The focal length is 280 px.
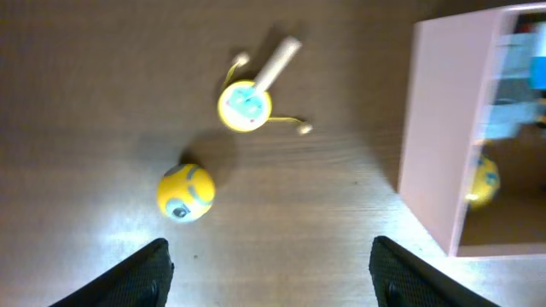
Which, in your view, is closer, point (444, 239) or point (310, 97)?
point (444, 239)

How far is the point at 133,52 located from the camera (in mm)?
267

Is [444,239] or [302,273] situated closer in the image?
[444,239]

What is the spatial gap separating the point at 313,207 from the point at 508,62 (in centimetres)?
22.1

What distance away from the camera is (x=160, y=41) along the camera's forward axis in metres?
0.263

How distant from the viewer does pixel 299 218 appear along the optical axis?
1.093 ft

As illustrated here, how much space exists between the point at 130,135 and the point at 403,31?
29.3 cm

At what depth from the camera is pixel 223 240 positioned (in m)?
0.346

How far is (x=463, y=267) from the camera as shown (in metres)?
0.357

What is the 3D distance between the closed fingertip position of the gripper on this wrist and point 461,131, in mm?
179

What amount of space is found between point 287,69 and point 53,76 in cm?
23.5

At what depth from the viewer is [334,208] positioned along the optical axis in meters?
0.327

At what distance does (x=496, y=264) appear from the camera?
1.164ft

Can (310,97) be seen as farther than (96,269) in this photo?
No

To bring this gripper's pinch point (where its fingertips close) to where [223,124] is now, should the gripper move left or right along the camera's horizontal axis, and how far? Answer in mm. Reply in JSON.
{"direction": "left", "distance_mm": 50}

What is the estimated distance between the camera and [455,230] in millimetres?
214

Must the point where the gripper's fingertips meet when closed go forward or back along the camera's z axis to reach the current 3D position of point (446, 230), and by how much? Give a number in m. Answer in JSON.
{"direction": "forward", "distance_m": 0.128}

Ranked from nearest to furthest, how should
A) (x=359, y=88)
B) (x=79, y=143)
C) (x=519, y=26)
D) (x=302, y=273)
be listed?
(x=519, y=26) → (x=359, y=88) → (x=79, y=143) → (x=302, y=273)

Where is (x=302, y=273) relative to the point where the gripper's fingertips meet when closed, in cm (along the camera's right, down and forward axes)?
(4.0, 12.4, 26.9)

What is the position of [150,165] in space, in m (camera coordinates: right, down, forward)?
(-0.137, 0.014, 0.310)

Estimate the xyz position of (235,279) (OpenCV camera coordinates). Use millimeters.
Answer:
(-51, 169, 370)

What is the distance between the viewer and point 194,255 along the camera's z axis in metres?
0.356

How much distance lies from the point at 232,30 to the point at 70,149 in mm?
223

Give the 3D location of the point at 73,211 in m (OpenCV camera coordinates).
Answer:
(-0.242, 0.070, 0.334)

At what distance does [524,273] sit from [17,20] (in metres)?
0.641

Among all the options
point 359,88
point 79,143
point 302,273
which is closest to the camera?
point 359,88

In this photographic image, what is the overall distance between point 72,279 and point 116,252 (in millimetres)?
85
